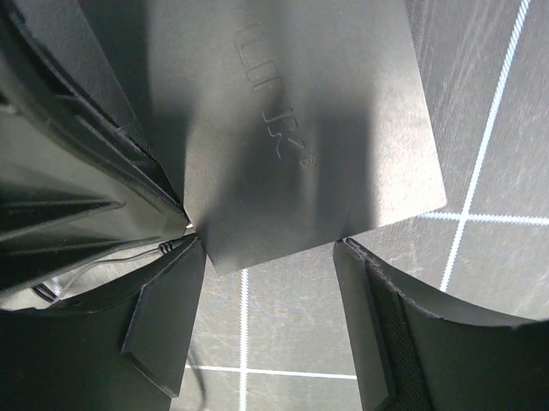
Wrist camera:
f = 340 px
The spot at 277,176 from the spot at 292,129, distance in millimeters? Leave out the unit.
19
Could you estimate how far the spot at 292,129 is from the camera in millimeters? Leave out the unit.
122
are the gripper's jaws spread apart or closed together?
spread apart
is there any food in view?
no, none in view
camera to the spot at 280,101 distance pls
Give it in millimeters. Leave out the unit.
119
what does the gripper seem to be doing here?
gripping or reaching for a flat panel's edge
